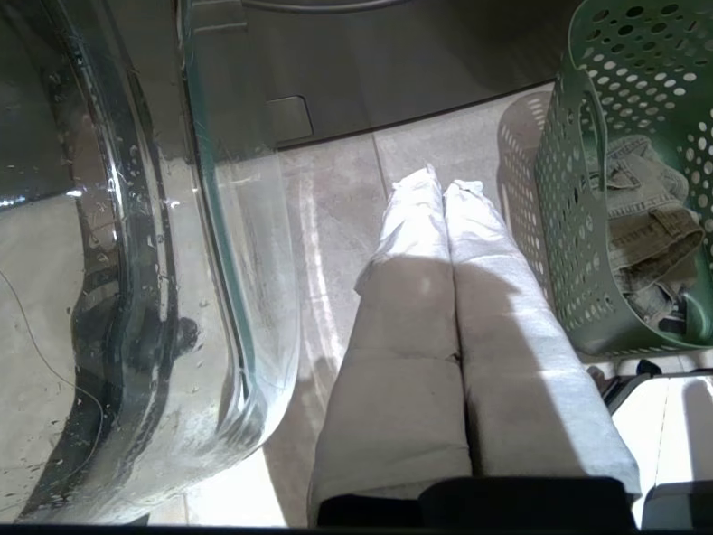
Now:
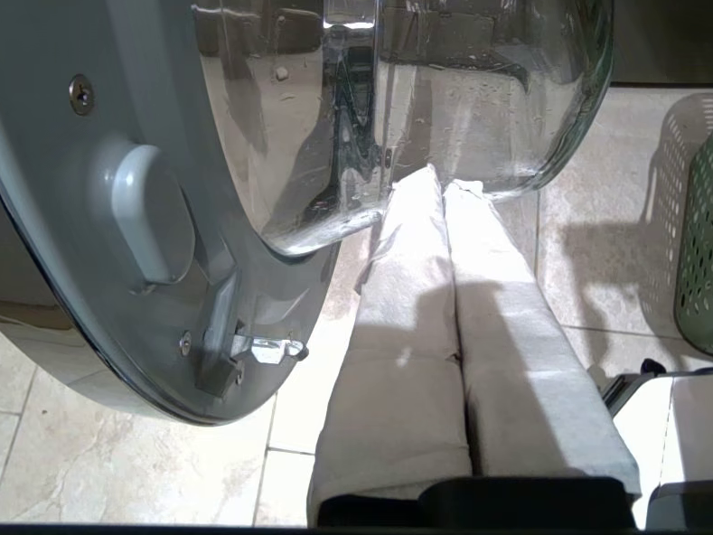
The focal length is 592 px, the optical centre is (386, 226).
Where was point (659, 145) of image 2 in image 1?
[500, 160]
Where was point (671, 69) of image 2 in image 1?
[487, 84]
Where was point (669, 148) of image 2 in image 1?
[510, 160]
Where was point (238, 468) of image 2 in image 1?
out of view
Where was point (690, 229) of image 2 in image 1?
[548, 241]
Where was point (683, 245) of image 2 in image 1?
[548, 256]
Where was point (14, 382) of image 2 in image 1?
out of view
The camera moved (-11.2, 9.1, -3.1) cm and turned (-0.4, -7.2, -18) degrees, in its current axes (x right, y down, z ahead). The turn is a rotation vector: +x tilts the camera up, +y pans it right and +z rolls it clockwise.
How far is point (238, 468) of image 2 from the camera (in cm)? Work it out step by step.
Match in image 1: out of view, so can't triangulate
Depth by eye ≈ 74.4 cm
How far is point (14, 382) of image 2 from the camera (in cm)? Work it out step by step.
Match in image 1: out of view, so can't triangulate
Depth by eye ≈ 79.4 cm
